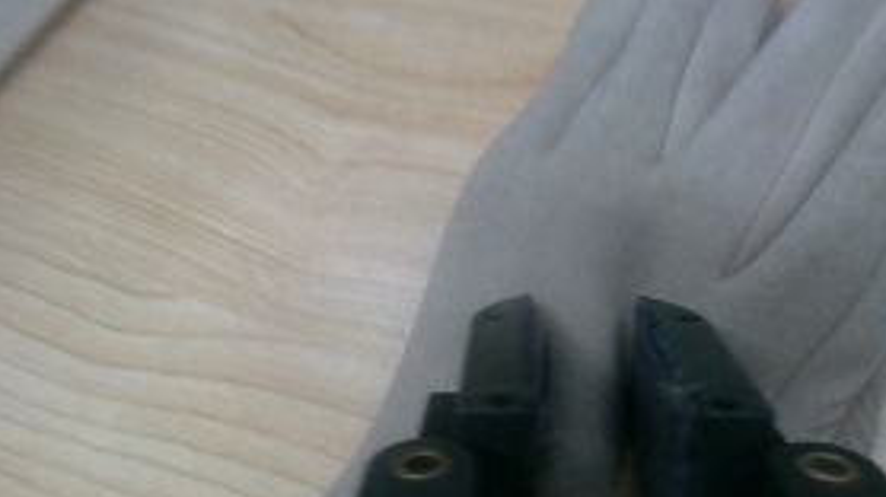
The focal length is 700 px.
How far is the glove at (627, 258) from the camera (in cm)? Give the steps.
Physical span ≈ 9.1 cm
Opposite edges: (470, 183), (877, 379)
Span in the image = √((877 - 470)² + (379 - 183)²) = 452 px
Depth = focal length · physical span / span in the image = 700 · 9.1 / 452 = 14.1 cm
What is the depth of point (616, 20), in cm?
16.9
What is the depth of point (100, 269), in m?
0.175
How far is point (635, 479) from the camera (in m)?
0.097
